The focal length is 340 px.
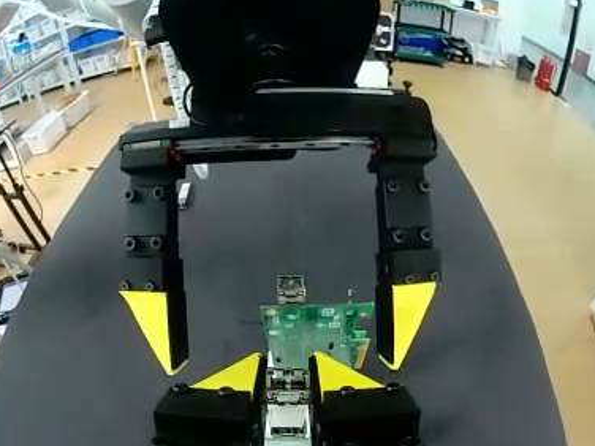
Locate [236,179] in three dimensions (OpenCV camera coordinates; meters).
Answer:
(-0.096, -0.069, 0.523)

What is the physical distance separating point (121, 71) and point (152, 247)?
487.2 cm

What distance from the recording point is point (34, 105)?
3.282 meters

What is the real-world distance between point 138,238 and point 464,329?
0.323m

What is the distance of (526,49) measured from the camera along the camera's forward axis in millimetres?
3472

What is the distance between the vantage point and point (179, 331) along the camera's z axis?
132mm

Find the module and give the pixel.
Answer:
(287, 413)

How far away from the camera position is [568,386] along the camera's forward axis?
832 mm

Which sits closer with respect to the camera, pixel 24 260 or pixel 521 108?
pixel 24 260

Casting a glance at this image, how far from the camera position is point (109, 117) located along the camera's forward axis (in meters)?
2.649

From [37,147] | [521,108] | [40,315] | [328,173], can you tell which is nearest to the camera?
[40,315]

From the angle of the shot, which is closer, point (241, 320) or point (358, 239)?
point (241, 320)

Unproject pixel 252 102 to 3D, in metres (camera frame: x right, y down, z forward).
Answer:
(-0.018, -0.049, 0.128)

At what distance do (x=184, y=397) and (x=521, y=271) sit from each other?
1570mm

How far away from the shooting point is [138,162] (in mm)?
130

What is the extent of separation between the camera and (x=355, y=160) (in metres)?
0.546

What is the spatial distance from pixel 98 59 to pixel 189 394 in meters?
5.161

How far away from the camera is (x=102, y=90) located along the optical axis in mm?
3344
